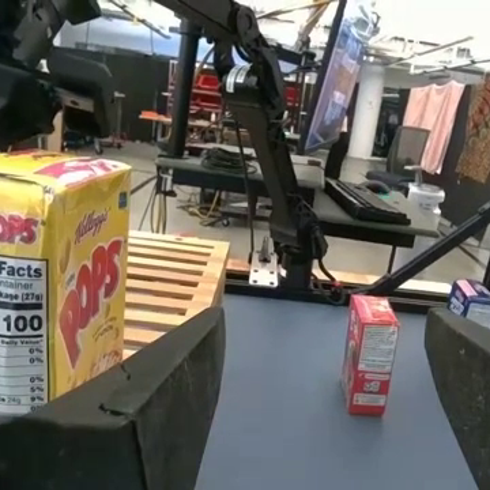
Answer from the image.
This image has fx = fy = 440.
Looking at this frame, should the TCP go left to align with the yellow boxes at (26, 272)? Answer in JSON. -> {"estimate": true}
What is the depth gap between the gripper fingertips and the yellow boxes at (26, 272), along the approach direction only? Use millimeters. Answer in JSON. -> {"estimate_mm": 20}
